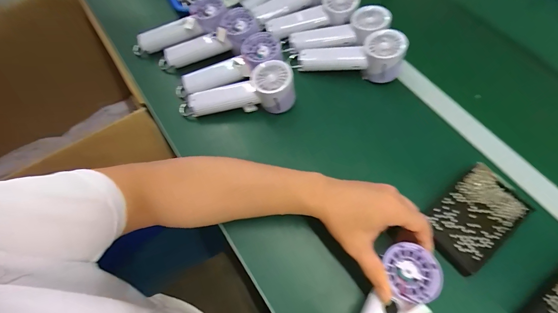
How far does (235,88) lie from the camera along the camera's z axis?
1.467ft

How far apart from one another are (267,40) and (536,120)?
111.6cm

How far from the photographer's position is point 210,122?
18.81 inches

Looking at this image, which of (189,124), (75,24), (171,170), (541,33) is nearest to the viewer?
(171,170)

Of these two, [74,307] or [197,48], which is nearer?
[74,307]

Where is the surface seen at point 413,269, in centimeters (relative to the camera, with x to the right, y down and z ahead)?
(15.7, 13.2, 31.9)

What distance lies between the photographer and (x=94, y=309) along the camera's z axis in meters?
0.263

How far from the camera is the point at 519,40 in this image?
0.928 m

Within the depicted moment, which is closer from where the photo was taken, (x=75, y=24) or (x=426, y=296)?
(x=426, y=296)

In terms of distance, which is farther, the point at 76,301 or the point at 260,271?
the point at 260,271

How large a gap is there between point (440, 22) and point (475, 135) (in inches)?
26.33

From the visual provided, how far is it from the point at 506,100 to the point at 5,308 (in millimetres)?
1389

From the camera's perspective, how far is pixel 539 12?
0.862m

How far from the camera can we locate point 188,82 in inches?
19.07

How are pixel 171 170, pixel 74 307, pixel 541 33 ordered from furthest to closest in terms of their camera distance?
pixel 541 33 > pixel 171 170 > pixel 74 307

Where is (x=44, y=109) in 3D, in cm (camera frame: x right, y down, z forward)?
(-74.8, -15.1, 87.2)

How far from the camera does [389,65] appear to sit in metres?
0.437

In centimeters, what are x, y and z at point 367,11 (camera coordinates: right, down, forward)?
(15.3, -25.3, 47.5)

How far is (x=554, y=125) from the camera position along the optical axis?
980 mm

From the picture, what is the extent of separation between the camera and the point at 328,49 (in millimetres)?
484

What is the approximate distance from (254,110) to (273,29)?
0.563ft

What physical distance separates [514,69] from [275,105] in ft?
3.403

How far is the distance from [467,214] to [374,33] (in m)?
0.311
